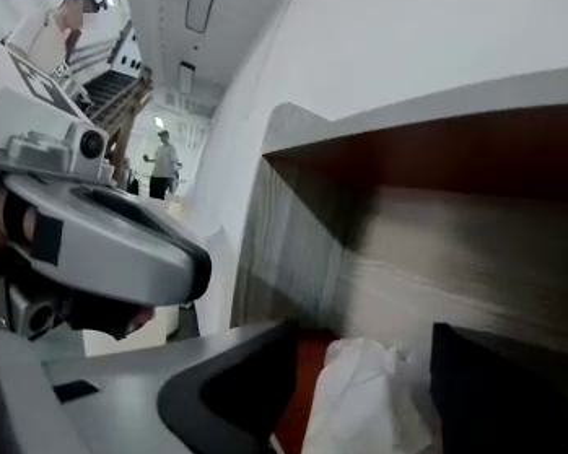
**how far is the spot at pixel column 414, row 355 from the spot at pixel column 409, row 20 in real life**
approx. 43.7 cm

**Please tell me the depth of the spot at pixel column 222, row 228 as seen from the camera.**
approx. 115.7 cm

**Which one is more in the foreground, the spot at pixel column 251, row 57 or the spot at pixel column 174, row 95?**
the spot at pixel column 251, row 57

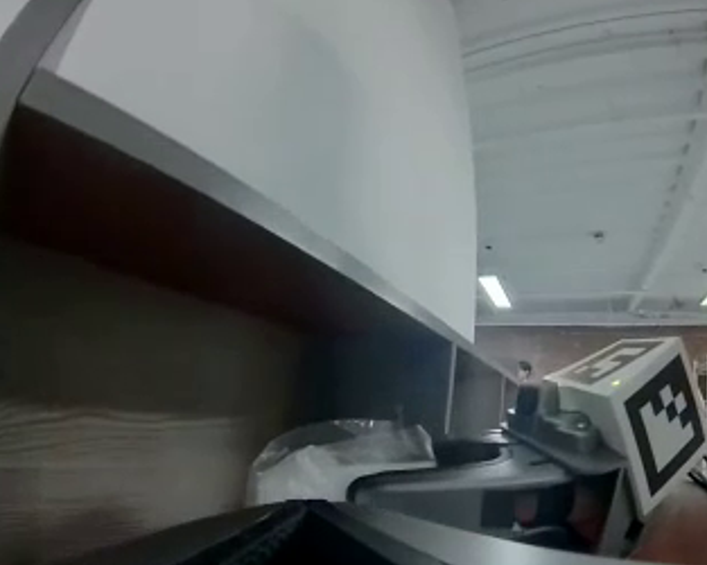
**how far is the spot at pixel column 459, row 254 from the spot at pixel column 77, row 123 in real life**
approx. 84.2 cm

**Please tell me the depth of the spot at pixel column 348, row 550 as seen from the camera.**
approx. 7.6 cm

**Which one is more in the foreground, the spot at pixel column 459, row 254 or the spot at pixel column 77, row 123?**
the spot at pixel column 77, row 123

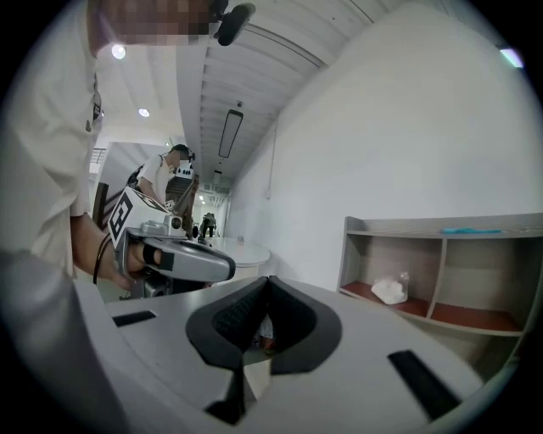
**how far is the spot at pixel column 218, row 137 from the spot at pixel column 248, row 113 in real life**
approx. 89.6 cm

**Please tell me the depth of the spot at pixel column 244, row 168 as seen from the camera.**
approx. 288.8 cm

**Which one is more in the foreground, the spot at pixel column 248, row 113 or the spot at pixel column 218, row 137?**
the spot at pixel column 248, row 113

